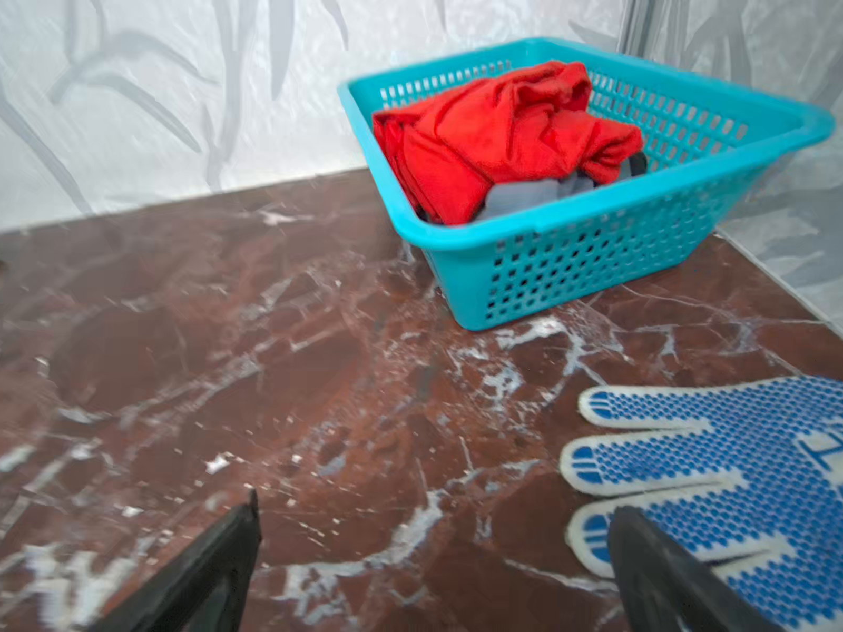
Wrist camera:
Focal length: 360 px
Question: camera to the blue-and-white glove at (790, 481) distance pls
In cm, please. Leave out the unit.
Answer: 17.2

Question: camera to the dark grey t-shirt at (532, 194) distance pls
In cm, please. Leave out the unit.
Answer: 22.8

Question: Compared with the jaws, is the dark grey t-shirt at (532, 194) on the left or the right?
Answer: right

Question: Right or left: which way to slide the gripper toward the blue-and-white glove at (790, 481)?
Answer: right

Question: Give the up/down error between the gripper's forward axis and the dark grey t-shirt at (532, 194), measured in the wrist camera view. In cm, please. Leave out the unit. Use signs: + is down.
Answer: -5.2

